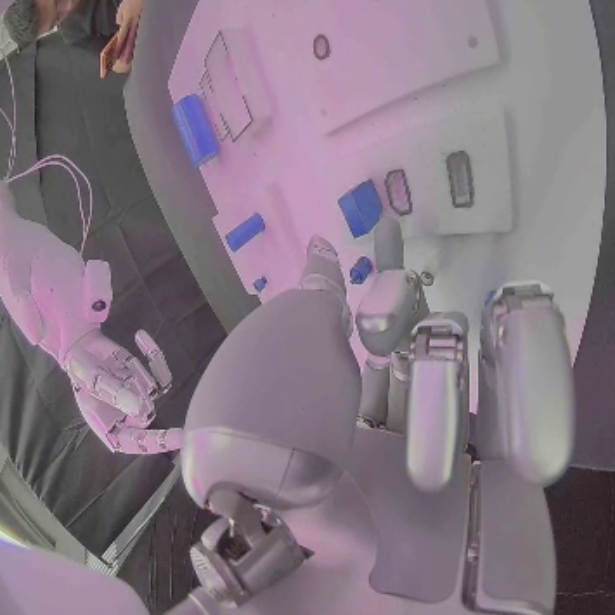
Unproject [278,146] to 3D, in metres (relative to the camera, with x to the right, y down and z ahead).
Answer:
(-0.027, -0.105, 0.176)

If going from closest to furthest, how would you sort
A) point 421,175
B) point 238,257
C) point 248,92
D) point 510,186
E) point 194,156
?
point 510,186
point 421,175
point 248,92
point 194,156
point 238,257

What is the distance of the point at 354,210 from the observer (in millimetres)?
126

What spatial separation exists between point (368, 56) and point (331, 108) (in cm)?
3.5

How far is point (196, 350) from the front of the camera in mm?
1217

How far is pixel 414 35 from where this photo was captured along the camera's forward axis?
71 mm

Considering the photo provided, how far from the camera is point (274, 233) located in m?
0.23

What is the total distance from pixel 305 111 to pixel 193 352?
1261 mm

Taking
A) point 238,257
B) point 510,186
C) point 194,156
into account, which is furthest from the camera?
point 238,257

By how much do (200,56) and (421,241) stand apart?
260 millimetres

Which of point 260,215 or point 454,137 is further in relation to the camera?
point 260,215

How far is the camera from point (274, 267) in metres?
0.26

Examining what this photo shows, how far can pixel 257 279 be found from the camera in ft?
0.95

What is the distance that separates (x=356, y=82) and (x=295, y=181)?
0.09 m

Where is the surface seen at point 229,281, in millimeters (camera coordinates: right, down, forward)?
(-150, -38, 443)

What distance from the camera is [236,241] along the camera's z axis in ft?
0.70

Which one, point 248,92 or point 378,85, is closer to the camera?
point 378,85

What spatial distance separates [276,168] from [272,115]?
0.04 meters

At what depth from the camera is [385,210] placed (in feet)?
0.45

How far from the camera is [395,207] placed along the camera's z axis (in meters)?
0.13

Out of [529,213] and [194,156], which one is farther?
[194,156]

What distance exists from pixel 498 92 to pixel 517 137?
1.9cm

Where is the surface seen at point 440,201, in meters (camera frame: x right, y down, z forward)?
(0.071, -0.046, 0.108)
